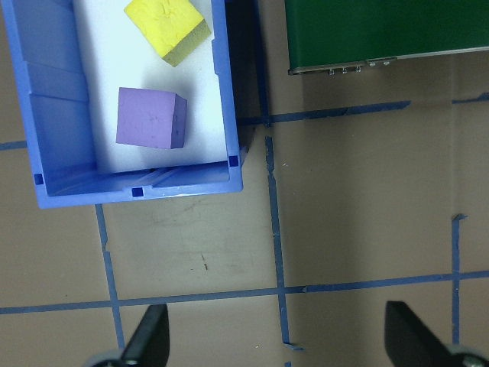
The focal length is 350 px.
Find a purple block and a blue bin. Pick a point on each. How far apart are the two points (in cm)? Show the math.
Purple block: pixel (151, 116), depth ≈ 37.4 cm
Blue bin: pixel (41, 28), depth ≈ 35.7 cm
Offset across the image ≈ 13.8 cm
Depth offset = 37.4 − 35.7 = 1.7 cm
Total distance = √(offset across the image² + depth offset²) = √(13.8² + 1.7²) = 13.9 cm
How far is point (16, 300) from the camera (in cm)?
52.2
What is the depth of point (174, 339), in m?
0.519
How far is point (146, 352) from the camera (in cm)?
11.1
